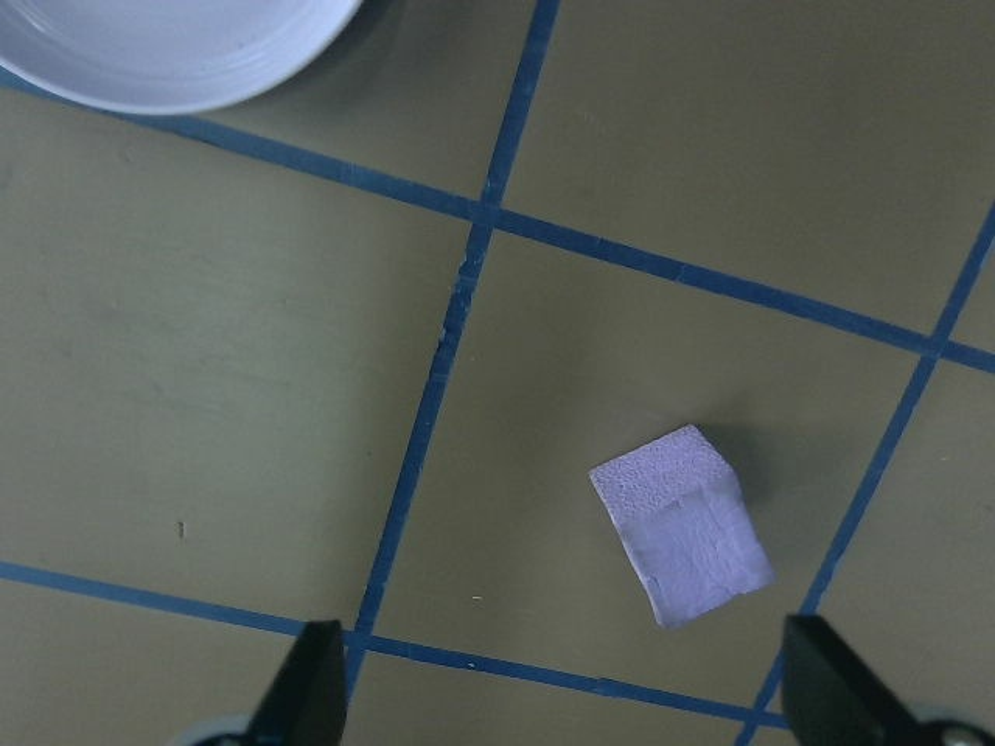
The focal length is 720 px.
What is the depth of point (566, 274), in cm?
34.0
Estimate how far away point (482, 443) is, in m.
0.361
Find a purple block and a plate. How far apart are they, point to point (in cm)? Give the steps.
Purple block: at (672, 496), depth ≈ 31.6 cm
Plate: at (118, 55), depth ≈ 29.1 cm
Gap across the image ≈ 29.5 cm
Depth gap = 31.6 − 29.1 = 2.5 cm
Distance = √(gap across the image² + depth gap²) = √(29.5² + 2.5²) = 29.6 cm
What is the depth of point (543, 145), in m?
0.322
